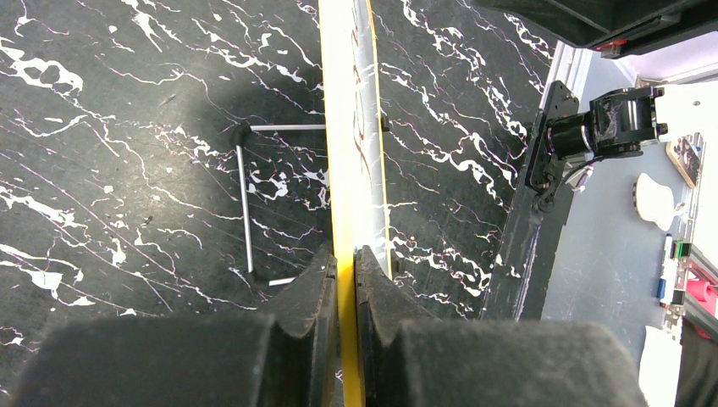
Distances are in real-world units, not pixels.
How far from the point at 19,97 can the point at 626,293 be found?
899mm

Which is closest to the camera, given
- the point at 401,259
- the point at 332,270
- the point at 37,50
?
the point at 332,270

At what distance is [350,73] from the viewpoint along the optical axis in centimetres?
12.5

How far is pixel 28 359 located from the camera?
10.49 inches

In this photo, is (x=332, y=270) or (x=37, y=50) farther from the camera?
(x=37, y=50)

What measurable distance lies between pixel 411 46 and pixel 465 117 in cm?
11.9

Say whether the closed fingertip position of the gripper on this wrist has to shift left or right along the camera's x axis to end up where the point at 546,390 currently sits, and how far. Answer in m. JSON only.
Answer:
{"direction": "right", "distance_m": 0.018}

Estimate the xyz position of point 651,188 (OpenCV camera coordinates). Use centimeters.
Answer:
(59.8, -3.7, 72.2)

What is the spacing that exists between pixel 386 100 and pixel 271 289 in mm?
253

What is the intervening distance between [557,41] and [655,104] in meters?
0.23

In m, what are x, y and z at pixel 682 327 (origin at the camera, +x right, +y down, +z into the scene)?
(0.703, 0.257, 0.771)

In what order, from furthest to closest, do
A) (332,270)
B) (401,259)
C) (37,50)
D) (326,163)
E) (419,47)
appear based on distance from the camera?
(419,47)
(401,259)
(326,163)
(37,50)
(332,270)

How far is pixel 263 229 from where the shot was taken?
0.36 meters

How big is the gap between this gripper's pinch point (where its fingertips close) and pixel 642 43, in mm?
206

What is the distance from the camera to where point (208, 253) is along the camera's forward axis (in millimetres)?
331

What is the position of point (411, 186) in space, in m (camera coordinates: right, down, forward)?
(0.072, -0.026, 0.447)

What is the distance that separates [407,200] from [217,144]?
22.4cm

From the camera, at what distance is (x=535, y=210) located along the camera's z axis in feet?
1.84

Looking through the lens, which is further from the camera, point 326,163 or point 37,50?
point 326,163

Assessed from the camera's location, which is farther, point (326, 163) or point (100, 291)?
point (326, 163)

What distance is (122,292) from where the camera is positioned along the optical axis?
29.7cm

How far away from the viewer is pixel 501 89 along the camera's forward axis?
0.54m

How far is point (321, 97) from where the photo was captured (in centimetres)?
39.5

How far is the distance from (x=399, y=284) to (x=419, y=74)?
0.26m

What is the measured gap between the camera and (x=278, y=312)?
0.255 feet

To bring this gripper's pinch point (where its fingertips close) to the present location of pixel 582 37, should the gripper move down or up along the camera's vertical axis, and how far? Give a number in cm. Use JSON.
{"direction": "up", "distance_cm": 12.1}

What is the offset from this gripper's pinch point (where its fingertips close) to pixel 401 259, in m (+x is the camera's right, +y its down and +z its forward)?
(0.061, 0.043, 0.284)
